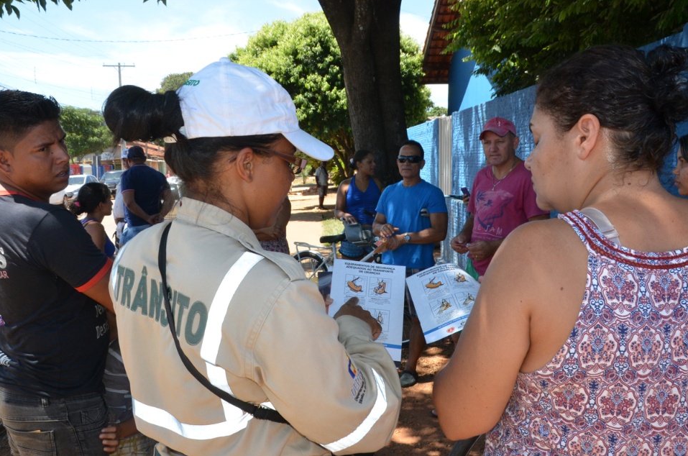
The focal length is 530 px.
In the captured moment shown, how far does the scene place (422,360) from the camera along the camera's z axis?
5376 mm

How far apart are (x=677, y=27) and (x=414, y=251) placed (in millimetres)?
3141

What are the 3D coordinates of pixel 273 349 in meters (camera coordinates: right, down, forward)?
(-0.14, 0.25, 1.08)

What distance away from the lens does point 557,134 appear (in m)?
1.30

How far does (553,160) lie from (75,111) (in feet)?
183

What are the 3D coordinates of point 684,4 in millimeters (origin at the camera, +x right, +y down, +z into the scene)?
(2763, -1810, 4275)

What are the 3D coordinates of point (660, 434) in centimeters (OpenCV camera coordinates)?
(75, 49, 126)

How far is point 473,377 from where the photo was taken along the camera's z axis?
1268 millimetres

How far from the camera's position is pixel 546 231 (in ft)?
3.99

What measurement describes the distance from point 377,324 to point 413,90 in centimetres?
1843

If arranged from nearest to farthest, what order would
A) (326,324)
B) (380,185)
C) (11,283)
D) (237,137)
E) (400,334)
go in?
1. (326,324)
2. (237,137)
3. (11,283)
4. (400,334)
5. (380,185)

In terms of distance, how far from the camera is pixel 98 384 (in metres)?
2.05

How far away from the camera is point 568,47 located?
6.13 m

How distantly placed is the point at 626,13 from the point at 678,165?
348 centimetres

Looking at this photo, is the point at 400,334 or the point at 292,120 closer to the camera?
the point at 292,120

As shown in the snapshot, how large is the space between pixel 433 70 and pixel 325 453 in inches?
648

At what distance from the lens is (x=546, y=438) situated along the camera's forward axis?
128cm

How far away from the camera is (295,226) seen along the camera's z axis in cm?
1551

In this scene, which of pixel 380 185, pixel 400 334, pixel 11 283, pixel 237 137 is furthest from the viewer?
pixel 380 185

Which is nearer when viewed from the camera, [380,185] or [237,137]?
[237,137]

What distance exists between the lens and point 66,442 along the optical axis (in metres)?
1.96

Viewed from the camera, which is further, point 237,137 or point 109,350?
point 109,350

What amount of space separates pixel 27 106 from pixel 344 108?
16817 mm
